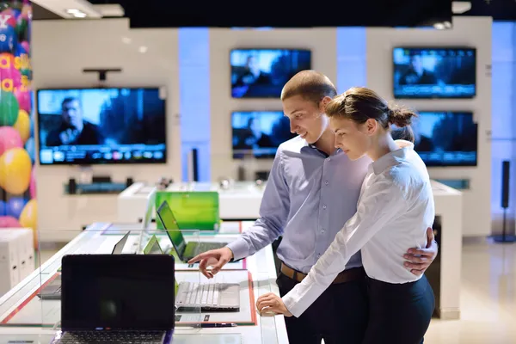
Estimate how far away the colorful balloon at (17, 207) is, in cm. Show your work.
Edges: (17, 197), (17, 218)
True size ≈ 18.1 cm
Apparent size = 218 - 197 = 21 px
Focal length ≈ 570 px
Depth = focal length × true size / apparent size = 570 × 18.1 / 21 = 491.3 cm
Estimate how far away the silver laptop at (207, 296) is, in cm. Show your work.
Edges: (175, 296), (239, 296)
True size ≈ 22.5 cm
Apparent size = 239 - 175 = 64 px
Depth = focal length × true size / apparent size = 570 × 22.5 / 64 = 200.4 cm
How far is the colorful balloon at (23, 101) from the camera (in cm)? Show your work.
Edges: (28, 90), (29, 113)
True size ≈ 19.2 cm
Apparent size = √((29 - 28)² + (113 - 90)²) = 23 px
Depth = focal length × true size / apparent size = 570 × 19.2 / 23 = 475.8 cm
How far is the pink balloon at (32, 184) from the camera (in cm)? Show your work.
Edges: (33, 166), (34, 198)
True size ≈ 29.1 cm
Apparent size = √((34 - 33)² + (198 - 166)²) = 32 px
Depth = focal length × true size / apparent size = 570 × 29.1 / 32 = 518.3 cm
